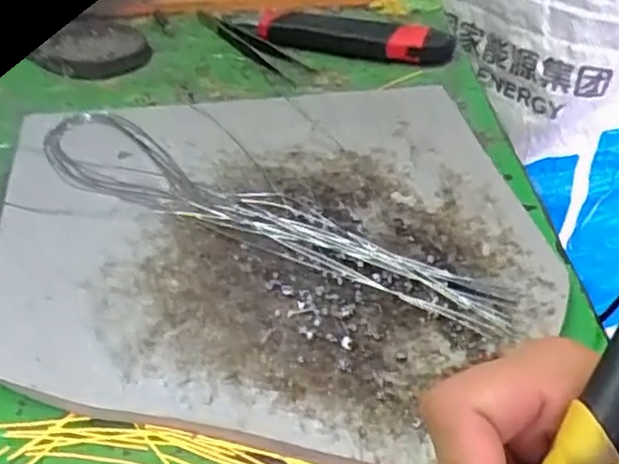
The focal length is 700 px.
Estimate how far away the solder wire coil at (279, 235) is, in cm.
34.6
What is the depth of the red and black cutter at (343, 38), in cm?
50.4
